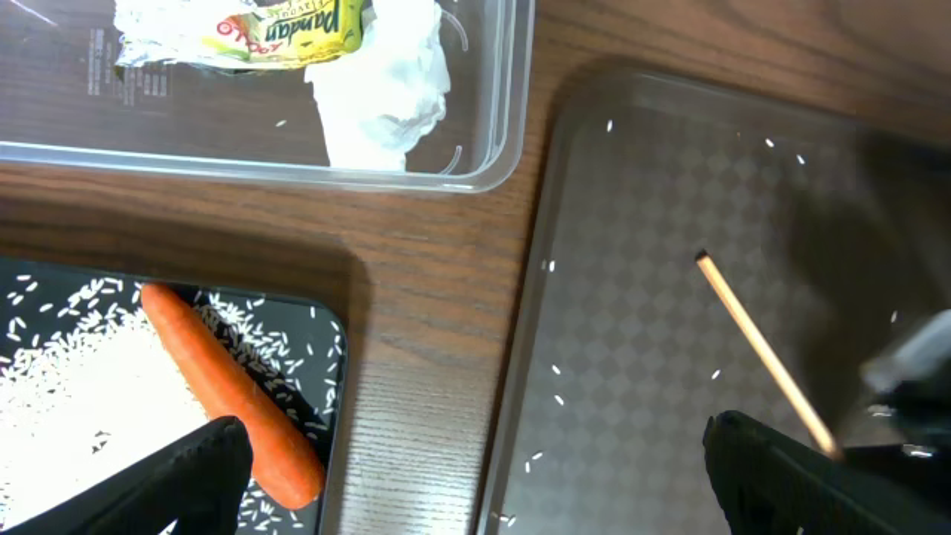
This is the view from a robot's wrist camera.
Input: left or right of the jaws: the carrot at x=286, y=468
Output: left
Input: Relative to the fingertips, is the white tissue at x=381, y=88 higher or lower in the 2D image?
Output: higher
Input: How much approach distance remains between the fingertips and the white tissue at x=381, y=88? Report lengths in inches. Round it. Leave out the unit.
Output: 8
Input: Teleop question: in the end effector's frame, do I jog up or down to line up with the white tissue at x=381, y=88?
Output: up
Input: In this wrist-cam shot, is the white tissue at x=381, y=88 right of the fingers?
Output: nope
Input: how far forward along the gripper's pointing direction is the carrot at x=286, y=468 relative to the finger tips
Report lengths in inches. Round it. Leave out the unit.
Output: 4
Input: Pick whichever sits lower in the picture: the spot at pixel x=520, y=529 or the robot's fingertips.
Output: the spot at pixel x=520, y=529
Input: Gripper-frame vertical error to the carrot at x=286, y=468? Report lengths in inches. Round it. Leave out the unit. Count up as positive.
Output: -5
